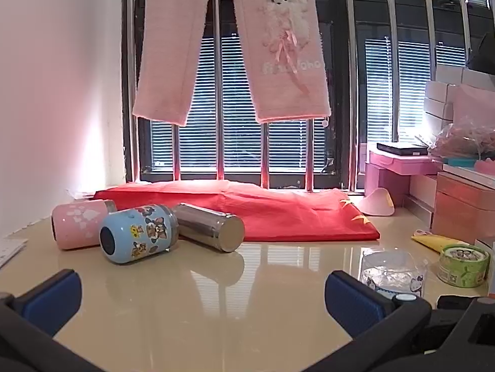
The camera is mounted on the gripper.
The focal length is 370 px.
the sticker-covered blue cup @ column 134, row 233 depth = 56.5 centimeters
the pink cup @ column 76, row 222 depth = 62.6 centimeters
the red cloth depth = 80.5 centimeters
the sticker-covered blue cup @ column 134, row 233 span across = 7.9 centimeters
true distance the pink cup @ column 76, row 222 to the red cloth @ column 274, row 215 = 41.6 centimeters
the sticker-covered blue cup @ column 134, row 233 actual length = 13.2 centimeters
